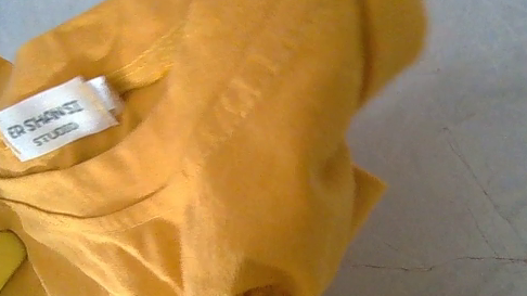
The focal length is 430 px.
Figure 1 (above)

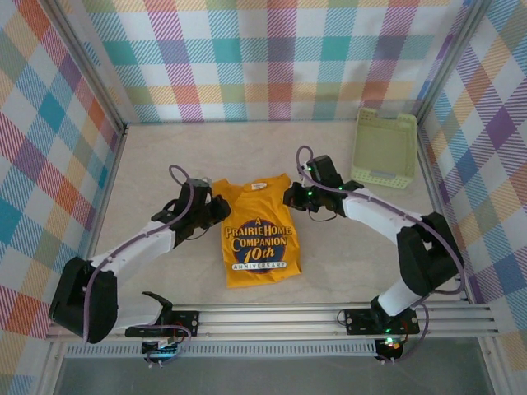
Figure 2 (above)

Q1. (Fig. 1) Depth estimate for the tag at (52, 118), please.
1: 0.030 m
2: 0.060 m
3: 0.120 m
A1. 3

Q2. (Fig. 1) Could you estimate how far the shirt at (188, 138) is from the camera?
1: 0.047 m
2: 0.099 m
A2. 2

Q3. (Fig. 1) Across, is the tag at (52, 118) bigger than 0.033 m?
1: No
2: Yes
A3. 1

